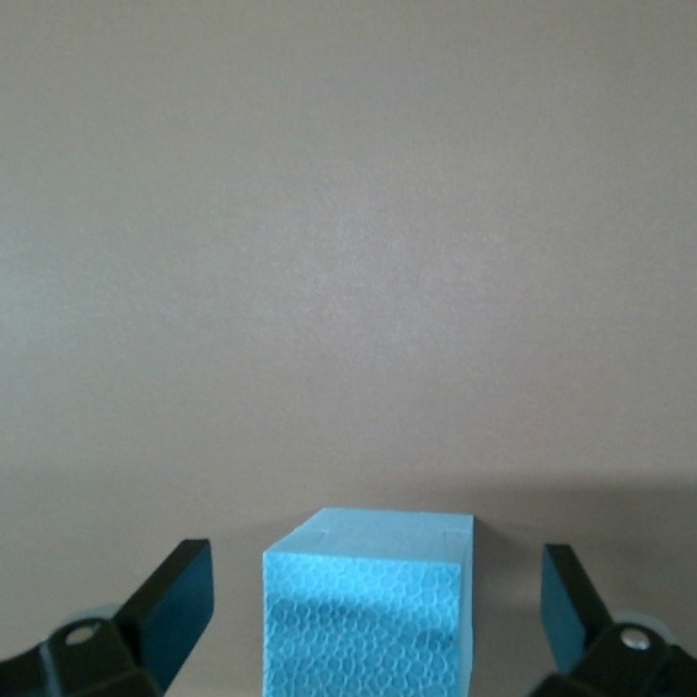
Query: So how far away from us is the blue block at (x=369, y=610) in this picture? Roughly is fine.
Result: 16 cm
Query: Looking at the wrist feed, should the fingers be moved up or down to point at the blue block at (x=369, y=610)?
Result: down
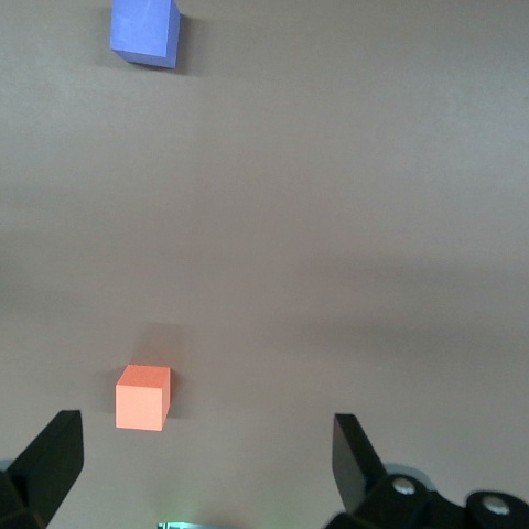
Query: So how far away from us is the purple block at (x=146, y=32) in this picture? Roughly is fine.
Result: 44 cm
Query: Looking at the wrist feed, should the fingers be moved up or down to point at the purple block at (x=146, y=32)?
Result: up
